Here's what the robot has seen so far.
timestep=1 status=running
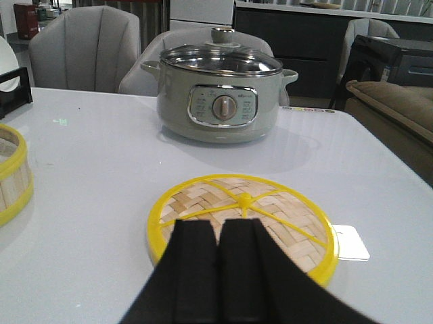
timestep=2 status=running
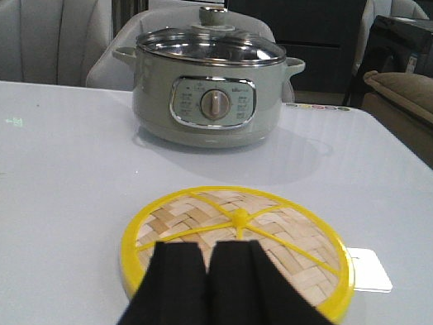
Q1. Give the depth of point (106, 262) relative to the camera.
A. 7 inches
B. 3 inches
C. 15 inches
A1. C. 15 inches

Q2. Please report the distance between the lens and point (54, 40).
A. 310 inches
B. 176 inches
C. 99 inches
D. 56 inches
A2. D. 56 inches

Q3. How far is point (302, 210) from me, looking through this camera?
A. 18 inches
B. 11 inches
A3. A. 18 inches

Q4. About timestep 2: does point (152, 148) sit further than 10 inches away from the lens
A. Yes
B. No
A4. A. Yes

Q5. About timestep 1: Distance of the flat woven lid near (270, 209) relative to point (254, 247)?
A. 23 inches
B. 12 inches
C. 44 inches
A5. B. 12 inches

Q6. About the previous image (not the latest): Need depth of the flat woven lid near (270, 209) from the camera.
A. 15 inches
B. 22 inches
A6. A. 15 inches

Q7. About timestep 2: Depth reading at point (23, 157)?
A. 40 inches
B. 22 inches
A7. B. 22 inches

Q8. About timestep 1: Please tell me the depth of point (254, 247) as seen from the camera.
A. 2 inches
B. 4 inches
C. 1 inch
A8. B. 4 inches

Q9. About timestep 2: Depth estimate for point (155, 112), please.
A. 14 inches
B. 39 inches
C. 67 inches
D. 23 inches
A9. D. 23 inches

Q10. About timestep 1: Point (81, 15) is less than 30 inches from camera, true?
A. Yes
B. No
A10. B. No

